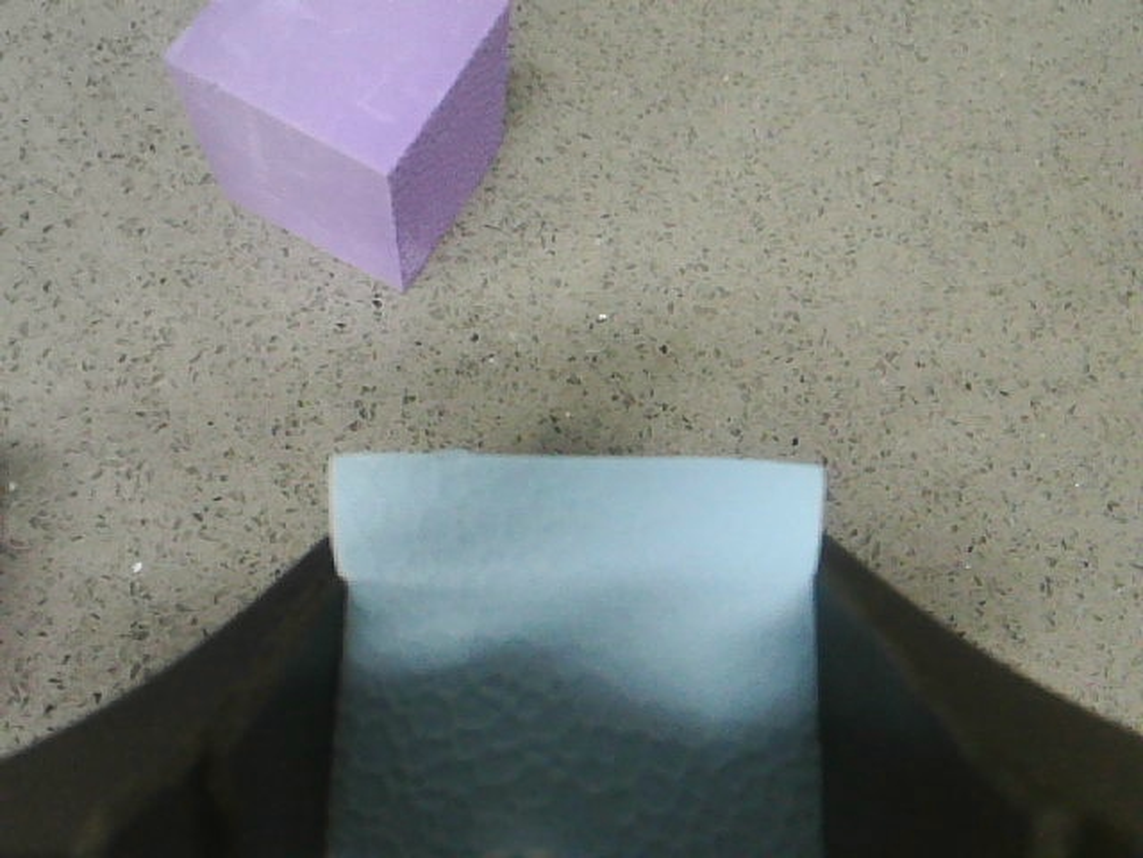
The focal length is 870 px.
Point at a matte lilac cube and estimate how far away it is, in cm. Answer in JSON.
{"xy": [347, 117], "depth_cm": 20.0}
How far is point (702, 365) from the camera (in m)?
0.256
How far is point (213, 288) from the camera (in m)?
0.245
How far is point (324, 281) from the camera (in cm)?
25.0
